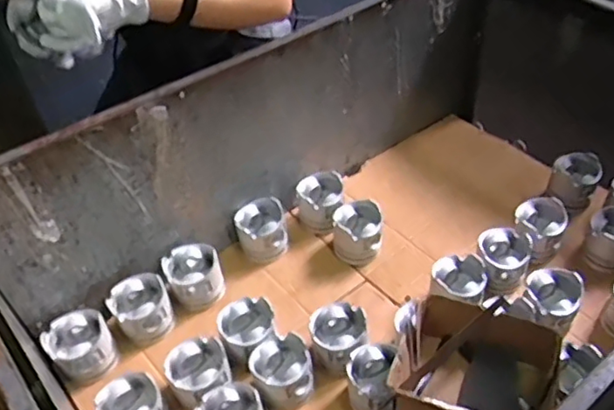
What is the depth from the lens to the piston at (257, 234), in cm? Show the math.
Edge pixels: (261, 197), (261, 264)
Real size across the view ≈ 12.8 cm
Apparent size = 264 − 197 = 67 px
Focal length ≈ 600 px
Distance from the camera = focal length × real size / apparent size = 600 × 12.8 / 67 = 114.6 cm
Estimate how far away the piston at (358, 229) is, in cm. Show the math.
Edge pixels: (358, 200), (358, 267)
Real size across the view ≈ 12.6 cm
Apparent size = 267 − 200 = 67 px
Distance from the camera = focal length × real size / apparent size = 600 × 12.6 / 67 = 112.8 cm
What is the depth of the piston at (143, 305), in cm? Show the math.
Edge pixels: (124, 279), (161, 337)
Real size across the view ≈ 11.8 cm
Apparent size = √((161 − 124)² + (337 − 279)²) = 69 px
Distance from the camera = focal length × real size / apparent size = 600 × 11.8 / 69 = 102.6 cm
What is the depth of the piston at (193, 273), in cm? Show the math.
Edge pixels: (183, 244), (204, 309)
Real size across the view ≈ 12.2 cm
Apparent size = √((204 − 183)² + (309 − 244)²) = 68 px
Distance from the camera = focal length × real size / apparent size = 600 × 12.2 / 68 = 107.6 cm
